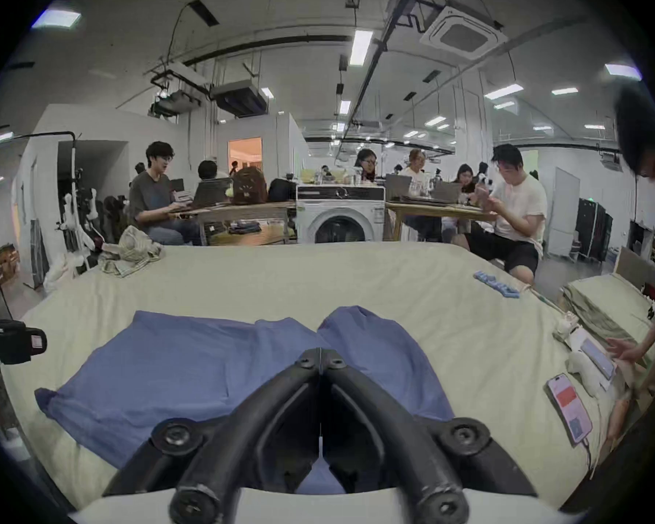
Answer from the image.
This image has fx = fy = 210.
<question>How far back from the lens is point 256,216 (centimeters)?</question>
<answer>About 141.5 cm.</answer>
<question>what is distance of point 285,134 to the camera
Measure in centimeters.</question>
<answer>About 520.2 cm.</answer>
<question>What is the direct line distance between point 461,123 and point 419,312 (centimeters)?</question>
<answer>About 687.9 cm.</answer>
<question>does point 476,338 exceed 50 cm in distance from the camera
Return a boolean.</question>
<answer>False</answer>
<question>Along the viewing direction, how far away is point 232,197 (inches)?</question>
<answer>About 48.9 in.</answer>
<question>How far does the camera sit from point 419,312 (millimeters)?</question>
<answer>About 441 mm.</answer>
